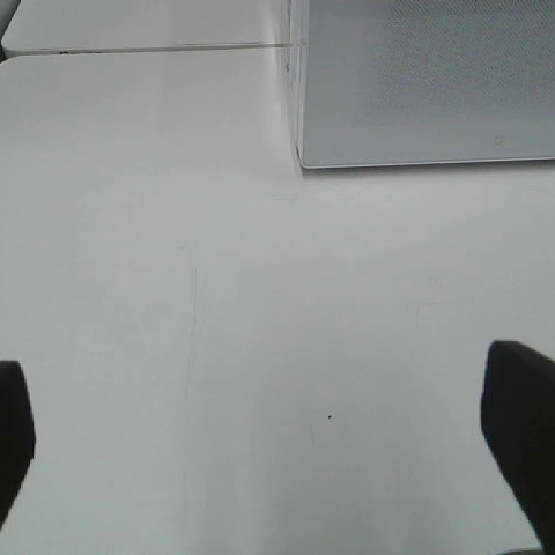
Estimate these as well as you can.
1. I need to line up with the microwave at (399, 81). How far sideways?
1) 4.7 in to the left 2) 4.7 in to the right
2
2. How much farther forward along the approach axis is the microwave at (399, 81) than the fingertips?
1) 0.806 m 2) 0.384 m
2
